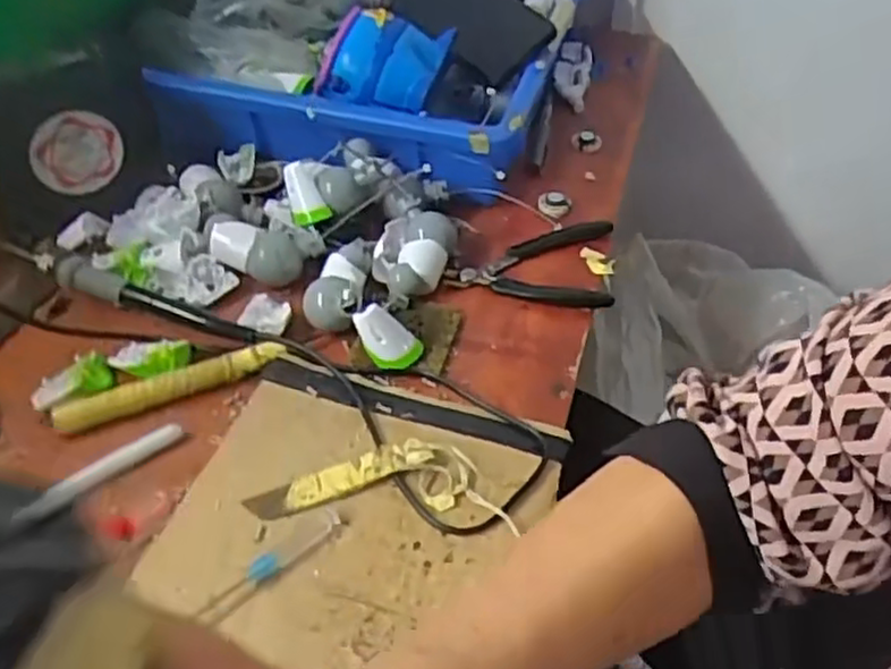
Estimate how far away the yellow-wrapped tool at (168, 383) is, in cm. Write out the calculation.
Edge pixels: (52, 424), (285, 347)
True size across the line of sight: about 14.7 cm
Size in the image = sqrt((285 - 52)^2 + (424 - 347)^2) = 245 px
Focal length: about 800 px
Depth = focal length * true size / size in the image = 800 * 14.7 / 245 = 48.0 cm
